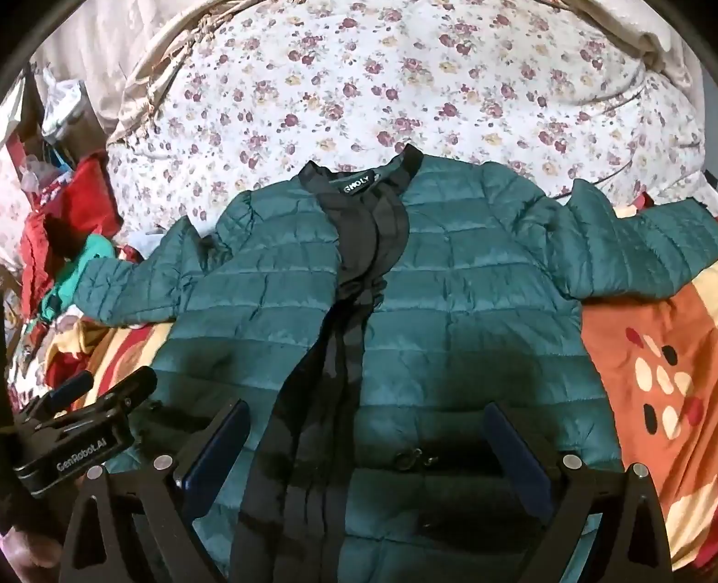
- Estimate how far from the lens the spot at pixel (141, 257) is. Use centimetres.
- Looks like 47.8 centimetres.
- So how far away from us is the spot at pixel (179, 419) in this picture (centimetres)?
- I'd estimate 19.8 centimetres.
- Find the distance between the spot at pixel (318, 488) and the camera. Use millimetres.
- 148 millimetres.
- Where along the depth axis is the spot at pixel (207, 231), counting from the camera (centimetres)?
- 47.6 centimetres from the camera.
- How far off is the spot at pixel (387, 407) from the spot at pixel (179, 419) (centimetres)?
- Roughly 18.6 centimetres.
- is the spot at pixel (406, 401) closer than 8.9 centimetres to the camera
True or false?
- False.
